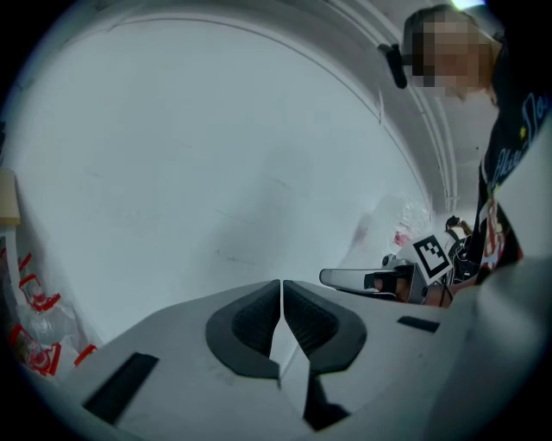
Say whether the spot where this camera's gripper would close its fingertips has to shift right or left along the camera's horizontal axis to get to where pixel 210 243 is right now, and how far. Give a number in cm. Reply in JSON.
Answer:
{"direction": "left", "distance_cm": 20.9}

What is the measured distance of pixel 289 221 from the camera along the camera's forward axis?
18.30 inches

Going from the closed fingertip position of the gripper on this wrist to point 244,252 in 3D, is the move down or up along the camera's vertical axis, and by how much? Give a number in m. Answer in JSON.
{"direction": "down", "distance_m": 0.054}

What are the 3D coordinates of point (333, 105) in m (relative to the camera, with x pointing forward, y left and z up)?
(0.548, -0.309, 0.633)

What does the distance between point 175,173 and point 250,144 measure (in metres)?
0.256

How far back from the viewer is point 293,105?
459mm

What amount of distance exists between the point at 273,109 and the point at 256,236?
495mm

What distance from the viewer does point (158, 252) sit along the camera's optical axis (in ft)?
0.993

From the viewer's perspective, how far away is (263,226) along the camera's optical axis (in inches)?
16.86

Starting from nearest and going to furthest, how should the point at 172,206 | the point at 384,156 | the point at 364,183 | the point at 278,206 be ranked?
the point at 172,206
the point at 278,206
the point at 364,183
the point at 384,156

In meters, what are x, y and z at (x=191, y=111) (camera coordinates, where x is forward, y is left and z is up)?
(0.313, 0.285, 0.364)

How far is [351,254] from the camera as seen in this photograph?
1.919 feet

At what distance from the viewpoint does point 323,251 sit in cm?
52.8

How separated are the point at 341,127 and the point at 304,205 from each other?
0.511 metres

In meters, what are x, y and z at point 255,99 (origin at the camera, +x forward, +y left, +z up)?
(0.394, 0.083, 0.468)

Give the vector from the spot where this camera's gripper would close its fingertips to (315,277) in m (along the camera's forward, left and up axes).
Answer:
(0.407, -0.154, -0.195)

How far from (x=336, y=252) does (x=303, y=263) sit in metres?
0.186

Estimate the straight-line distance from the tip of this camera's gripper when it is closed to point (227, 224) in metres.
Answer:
0.320

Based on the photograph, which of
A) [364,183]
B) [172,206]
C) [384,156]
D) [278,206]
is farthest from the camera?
[384,156]

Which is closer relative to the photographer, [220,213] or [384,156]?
[220,213]

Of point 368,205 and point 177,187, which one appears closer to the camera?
point 177,187

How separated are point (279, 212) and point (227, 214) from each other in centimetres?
17.5

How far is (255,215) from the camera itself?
0.417 meters

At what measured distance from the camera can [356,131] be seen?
24.31 inches

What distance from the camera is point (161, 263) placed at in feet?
1.006

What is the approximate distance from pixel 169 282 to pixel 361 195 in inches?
35.75

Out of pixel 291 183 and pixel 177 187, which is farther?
pixel 291 183
